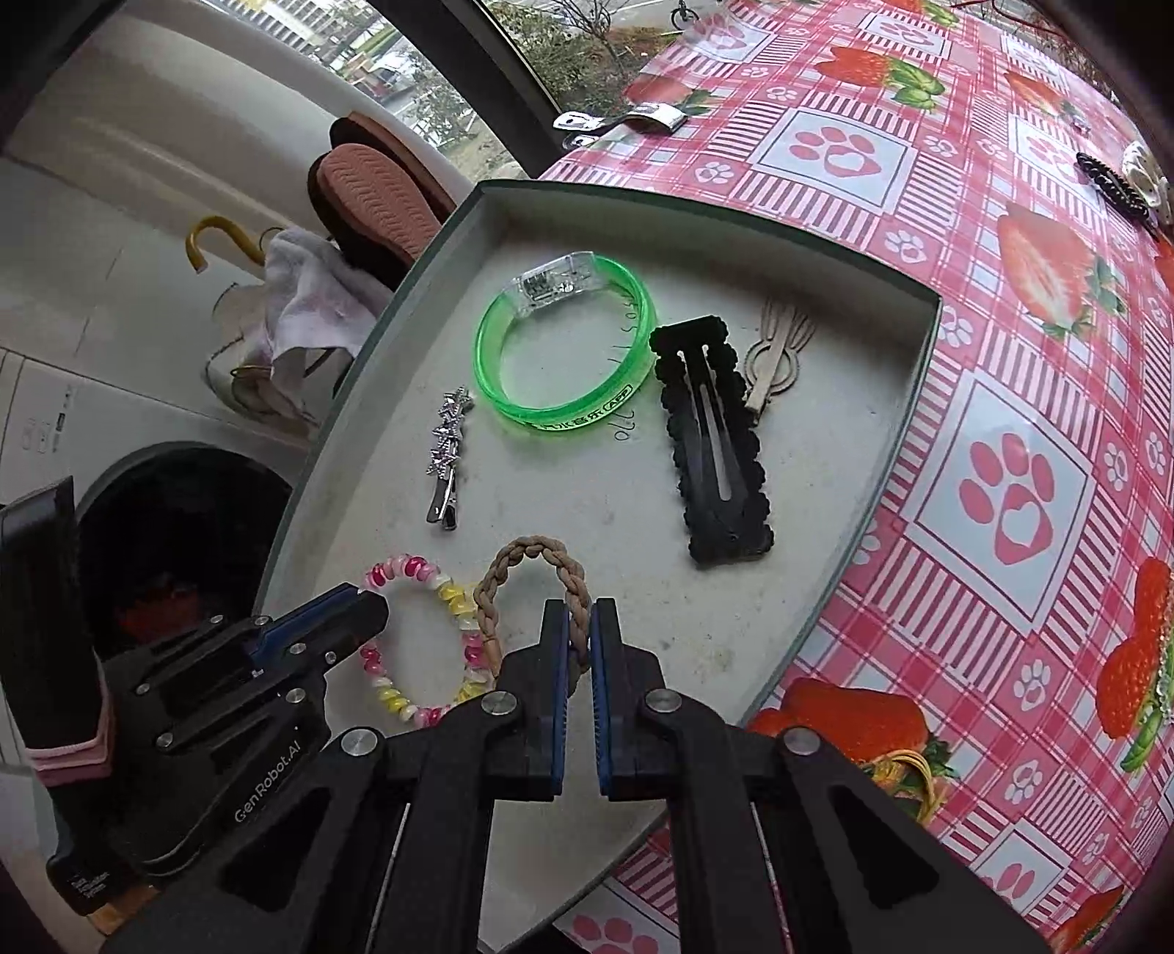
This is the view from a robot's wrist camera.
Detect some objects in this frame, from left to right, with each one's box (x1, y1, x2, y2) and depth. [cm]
1. white cloth: [205, 228, 393, 426], 36.7 cm
2. white tray: [259, 182, 940, 949], 13.8 cm
3. pink slipper: [316, 143, 440, 266], 33.6 cm
4. colorful beaded bracelet: [359, 554, 493, 728], 15.3 cm
5. silver hair clip: [426, 387, 474, 531], 18.5 cm
6. green bracelet: [473, 252, 657, 432], 17.2 cm
7. black hair clip: [650, 316, 773, 566], 14.5 cm
8. silver hair clip: [743, 299, 815, 421], 14.1 cm

